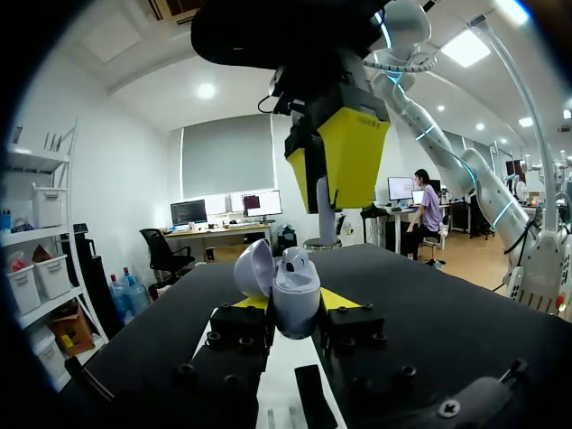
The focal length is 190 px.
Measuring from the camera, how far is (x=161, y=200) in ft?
8.499

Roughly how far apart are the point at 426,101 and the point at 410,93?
0.440 metres

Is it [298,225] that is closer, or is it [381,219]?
[381,219]

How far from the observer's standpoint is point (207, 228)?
2.318 meters

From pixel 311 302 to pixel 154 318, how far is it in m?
0.359

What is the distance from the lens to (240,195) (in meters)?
2.909

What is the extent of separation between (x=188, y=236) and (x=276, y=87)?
2.352 metres

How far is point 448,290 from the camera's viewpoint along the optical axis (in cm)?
23.3

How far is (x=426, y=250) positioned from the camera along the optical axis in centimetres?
230.5

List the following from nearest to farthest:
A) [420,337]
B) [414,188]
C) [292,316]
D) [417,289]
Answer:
[292,316] → [420,337] → [417,289] → [414,188]

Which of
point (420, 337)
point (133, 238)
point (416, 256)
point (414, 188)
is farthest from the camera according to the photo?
point (414, 188)

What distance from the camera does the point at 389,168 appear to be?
284.0cm

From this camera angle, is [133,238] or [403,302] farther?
[133,238]

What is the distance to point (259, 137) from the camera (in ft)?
9.467

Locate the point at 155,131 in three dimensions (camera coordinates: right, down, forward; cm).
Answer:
(-214.0, -135.1, 234.4)

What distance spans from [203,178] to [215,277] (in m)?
2.753

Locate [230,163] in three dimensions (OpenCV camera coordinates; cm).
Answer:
(-89.3, -80.9, 288.9)

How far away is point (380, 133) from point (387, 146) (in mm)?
3454

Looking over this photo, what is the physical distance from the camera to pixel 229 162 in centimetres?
288.6

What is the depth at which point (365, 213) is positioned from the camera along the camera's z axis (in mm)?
2130

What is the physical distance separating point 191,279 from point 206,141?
9.713 feet

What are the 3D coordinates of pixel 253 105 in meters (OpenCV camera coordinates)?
(-0.514, -1.644, 2.504)

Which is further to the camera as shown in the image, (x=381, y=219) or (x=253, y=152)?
(x=253, y=152)
